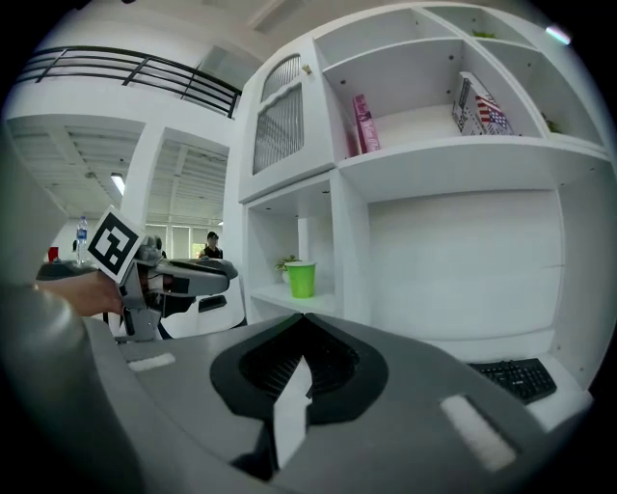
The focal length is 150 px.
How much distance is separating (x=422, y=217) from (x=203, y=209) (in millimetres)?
4977

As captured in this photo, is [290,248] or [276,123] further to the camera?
[290,248]

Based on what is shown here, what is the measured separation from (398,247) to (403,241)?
0.02m

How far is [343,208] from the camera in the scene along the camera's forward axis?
238mm

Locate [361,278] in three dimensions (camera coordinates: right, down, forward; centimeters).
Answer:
(11.3, 7.2, 30.1)

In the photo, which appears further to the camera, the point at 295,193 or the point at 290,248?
the point at 290,248

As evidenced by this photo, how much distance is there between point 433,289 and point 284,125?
585 mm

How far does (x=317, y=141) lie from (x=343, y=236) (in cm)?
18.2

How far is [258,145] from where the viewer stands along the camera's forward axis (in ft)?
1.14

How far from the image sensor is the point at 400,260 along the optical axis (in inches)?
15.29

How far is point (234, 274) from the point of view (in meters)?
0.82

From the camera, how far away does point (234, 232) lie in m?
1.09

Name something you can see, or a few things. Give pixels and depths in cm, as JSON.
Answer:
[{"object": "cup", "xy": [301, 279], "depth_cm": 30.5}]

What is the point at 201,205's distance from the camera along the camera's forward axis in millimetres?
3401

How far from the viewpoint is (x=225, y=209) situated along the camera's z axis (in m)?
1.28

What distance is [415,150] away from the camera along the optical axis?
159 millimetres

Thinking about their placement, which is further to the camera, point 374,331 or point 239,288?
point 239,288

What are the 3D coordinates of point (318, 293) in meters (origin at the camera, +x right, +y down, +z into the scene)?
(0.023, 0.113, 0.328)
